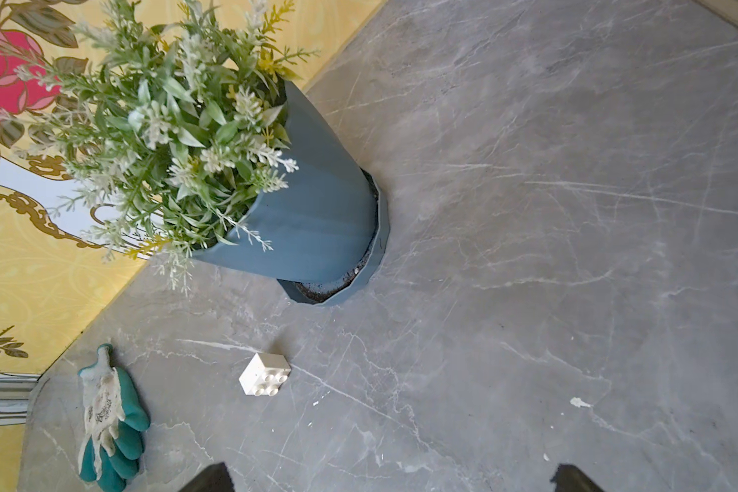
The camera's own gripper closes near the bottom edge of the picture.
How far into the scene is the white brick, counting from the camera in centimetres? Leave out the unit.
Answer: 32.0
Sideways distance, fingertips to the white brick in centimetres? Leave out the unit. Count right as positive.
Answer: -11.4
